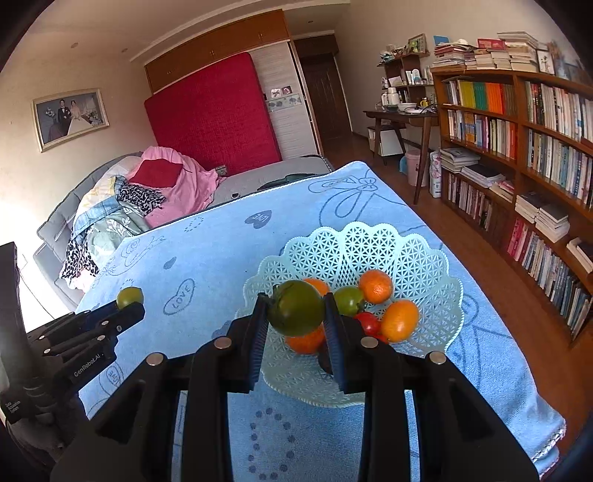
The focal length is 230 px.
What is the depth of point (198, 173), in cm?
206.7
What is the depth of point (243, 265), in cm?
37.7
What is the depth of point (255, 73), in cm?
243.4
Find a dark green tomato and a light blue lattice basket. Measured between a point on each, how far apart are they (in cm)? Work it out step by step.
Dark green tomato: pixel (297, 308), depth: about 10.7 cm
Light blue lattice basket: pixel (332, 256), depth: about 29.2 cm
Gap across the image: about 5.1 cm
Depth gap = 29.2 - 10.7 = 18.5 cm
Distance = sqrt(gap across the image^2 + depth gap^2) = sqrt(5.1^2 + 18.5^2) = 19.2 cm
